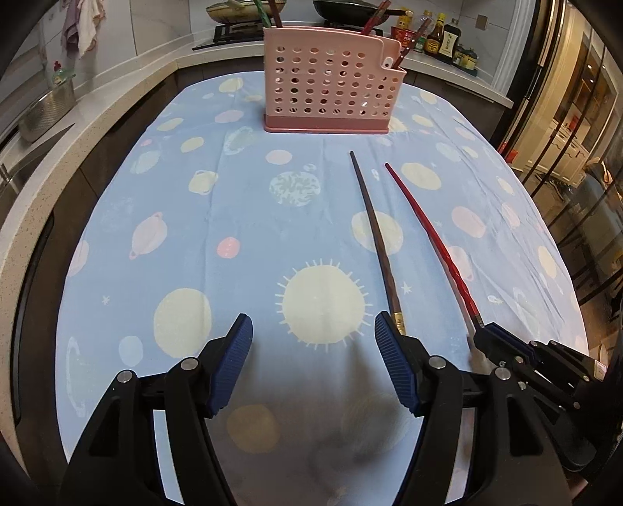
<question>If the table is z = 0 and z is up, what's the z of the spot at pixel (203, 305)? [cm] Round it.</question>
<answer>around 0 centimeters</answer>
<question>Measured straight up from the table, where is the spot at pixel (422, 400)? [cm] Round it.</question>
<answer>around 9 centimeters</answer>
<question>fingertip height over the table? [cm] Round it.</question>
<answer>around 4 centimeters</answer>
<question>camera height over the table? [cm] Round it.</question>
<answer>around 17 centimeters</answer>
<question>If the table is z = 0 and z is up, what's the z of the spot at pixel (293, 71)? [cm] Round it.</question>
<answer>around 9 centimeters</answer>
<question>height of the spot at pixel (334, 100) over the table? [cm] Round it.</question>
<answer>around 5 centimeters</answer>
